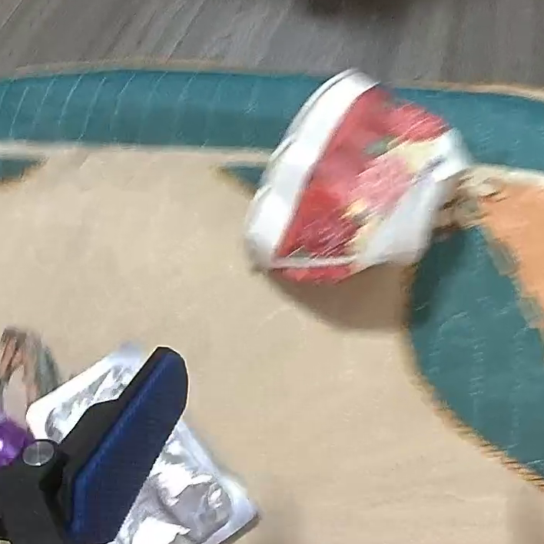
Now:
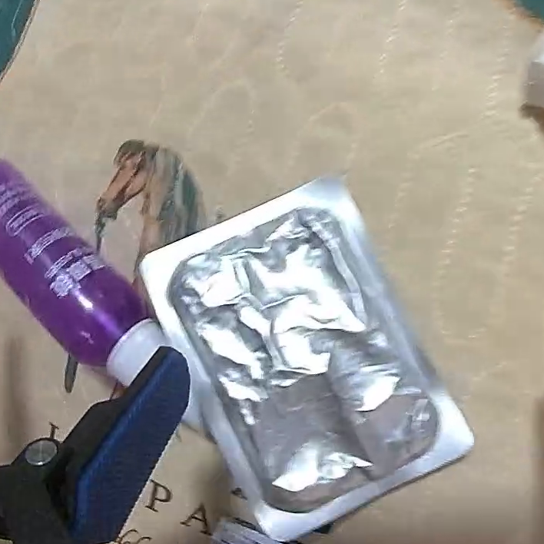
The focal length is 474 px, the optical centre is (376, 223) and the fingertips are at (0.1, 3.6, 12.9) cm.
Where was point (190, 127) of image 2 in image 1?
[43, 313]
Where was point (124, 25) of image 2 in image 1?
out of view
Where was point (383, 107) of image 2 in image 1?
[160, 285]
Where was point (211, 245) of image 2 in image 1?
[66, 398]
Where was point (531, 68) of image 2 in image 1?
[245, 241]
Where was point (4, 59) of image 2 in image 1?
out of view
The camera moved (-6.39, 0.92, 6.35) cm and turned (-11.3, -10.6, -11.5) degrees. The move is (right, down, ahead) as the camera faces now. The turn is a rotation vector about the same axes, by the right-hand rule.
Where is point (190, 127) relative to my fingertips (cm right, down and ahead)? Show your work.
In image 1: (43, 313)
Lens distortion: too large to triangulate
Depth by eye ≈ 15.4 cm
Right of the camera ≈ -6.5 cm
Down from the camera ≈ -3.4 cm
Offset = (right, down, depth) − fingertips = (-6.5, -3.4, 15.4) − (0.1, 3.6, 12.9) = (-6.6, -7.0, 2.5) cm
Between the fingers? no
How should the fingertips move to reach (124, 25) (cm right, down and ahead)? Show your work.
In image 1: out of view, so can't triangulate
Depth by eye ≈ 16.1 cm
Right of the camera ≈ -10.3 cm
Down from the camera ≈ -8.1 cm
Offset = (right, down, depth) − fingertips = (-10.3, -8.1, 16.1) − (0.1, 3.6, 12.9) = (-10.4, -11.7, 3.2) cm
Between the fingers? no
